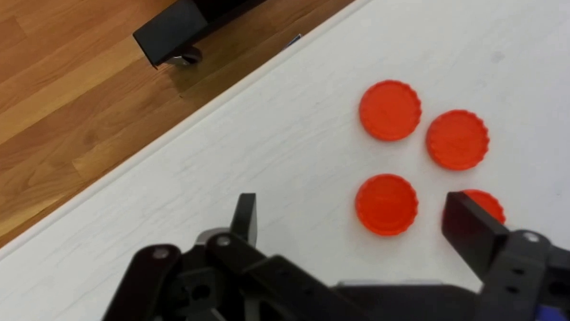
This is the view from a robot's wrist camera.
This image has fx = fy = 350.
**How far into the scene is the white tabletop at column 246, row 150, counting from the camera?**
17.9cm

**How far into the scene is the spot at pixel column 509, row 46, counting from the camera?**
18.6cm

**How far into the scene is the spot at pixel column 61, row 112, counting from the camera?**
79.5cm

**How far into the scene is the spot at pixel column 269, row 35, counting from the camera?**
81.4cm

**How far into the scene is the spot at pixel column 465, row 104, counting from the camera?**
18.5cm

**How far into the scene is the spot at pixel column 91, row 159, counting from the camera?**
79.7cm

